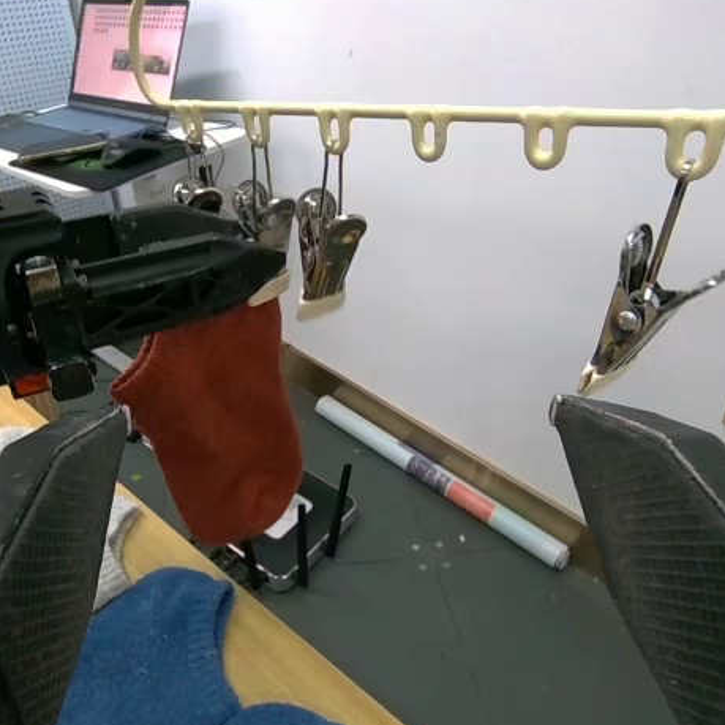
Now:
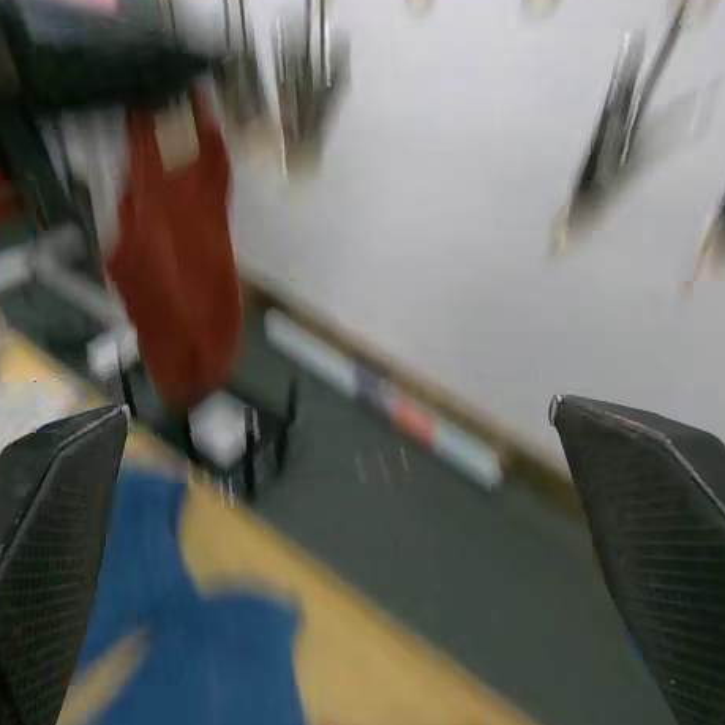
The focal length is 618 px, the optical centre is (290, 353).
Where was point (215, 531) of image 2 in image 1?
[260, 646]
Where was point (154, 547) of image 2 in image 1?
[198, 663]
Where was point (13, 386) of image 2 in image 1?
hidden
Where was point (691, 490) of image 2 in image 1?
on the gripper
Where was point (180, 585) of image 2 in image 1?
[224, 705]
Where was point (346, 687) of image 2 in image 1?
out of view
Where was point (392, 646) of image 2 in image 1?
out of view
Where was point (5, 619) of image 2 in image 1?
on the gripper
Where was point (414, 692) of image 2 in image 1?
out of view
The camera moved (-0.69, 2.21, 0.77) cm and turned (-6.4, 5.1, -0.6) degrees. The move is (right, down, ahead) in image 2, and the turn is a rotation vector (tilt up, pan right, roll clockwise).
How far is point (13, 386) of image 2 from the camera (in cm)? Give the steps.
In image 1: hidden, so can't triangulate
Depth ~ 39.0 cm
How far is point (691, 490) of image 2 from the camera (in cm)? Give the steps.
In image 1: it moves with the camera, so can't triangulate
Depth ~ 7.0 cm
